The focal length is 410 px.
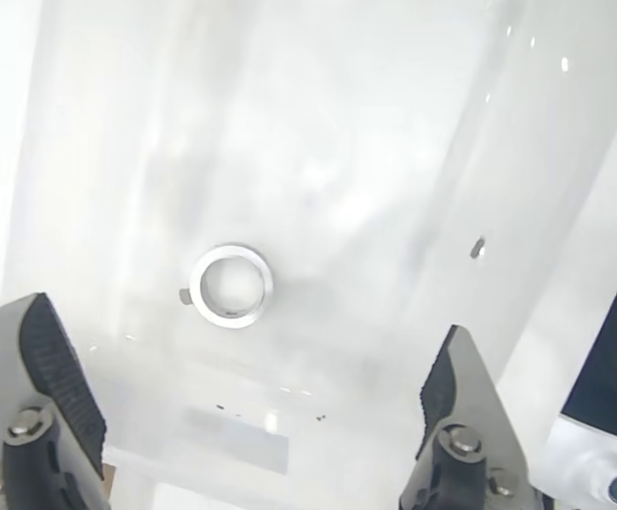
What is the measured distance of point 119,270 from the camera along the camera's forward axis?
0.791 feet

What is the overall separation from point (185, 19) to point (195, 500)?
1.028 ft

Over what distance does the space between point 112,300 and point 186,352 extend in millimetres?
58

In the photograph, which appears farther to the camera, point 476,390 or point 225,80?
point 225,80

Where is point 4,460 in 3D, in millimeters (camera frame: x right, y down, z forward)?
(-56, 38, 62)

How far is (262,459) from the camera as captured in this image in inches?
10.54

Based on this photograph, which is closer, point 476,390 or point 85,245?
point 476,390

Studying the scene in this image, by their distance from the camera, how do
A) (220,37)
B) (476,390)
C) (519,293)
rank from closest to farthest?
(476,390) → (220,37) → (519,293)

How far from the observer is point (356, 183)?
241 mm

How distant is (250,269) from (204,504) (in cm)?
18.4

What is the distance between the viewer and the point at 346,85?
0.233 meters

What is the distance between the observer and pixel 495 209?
0.245 m

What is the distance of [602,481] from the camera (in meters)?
0.549

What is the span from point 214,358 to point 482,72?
217 millimetres

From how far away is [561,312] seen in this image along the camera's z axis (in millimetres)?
258

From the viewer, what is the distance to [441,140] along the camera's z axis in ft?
0.785

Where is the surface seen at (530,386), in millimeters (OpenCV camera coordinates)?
(137, 82, 266)
